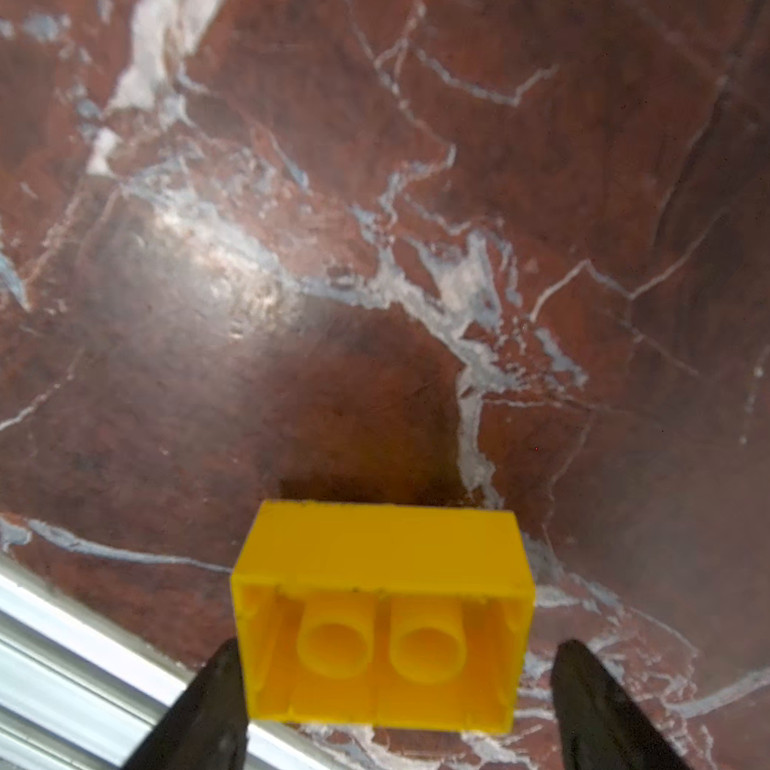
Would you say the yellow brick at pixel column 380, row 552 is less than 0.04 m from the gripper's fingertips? Yes
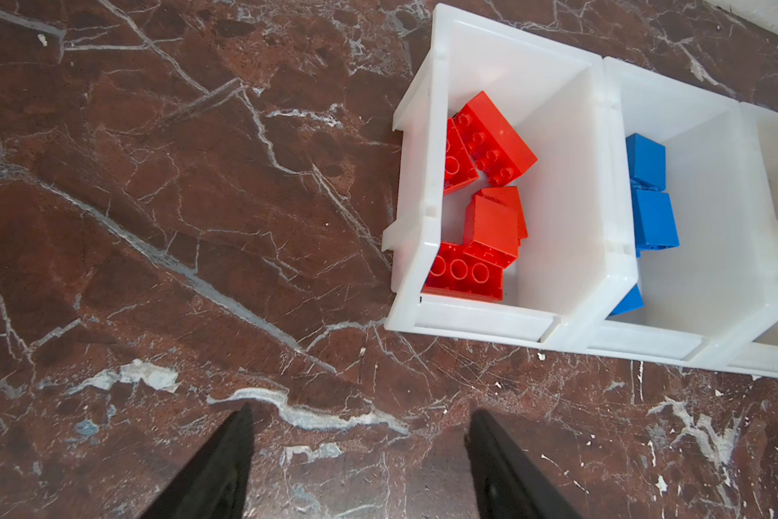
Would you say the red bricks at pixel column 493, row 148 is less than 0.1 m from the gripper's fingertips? No
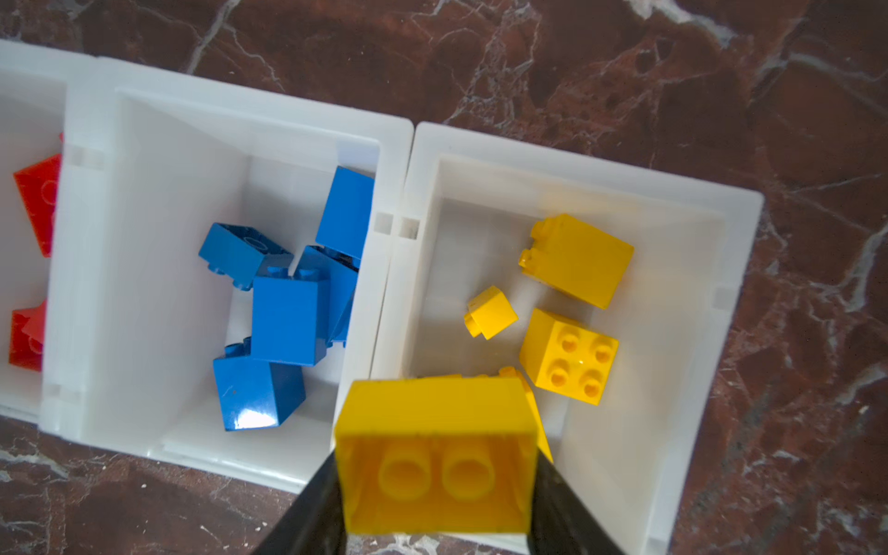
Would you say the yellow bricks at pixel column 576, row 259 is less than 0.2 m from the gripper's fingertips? Yes
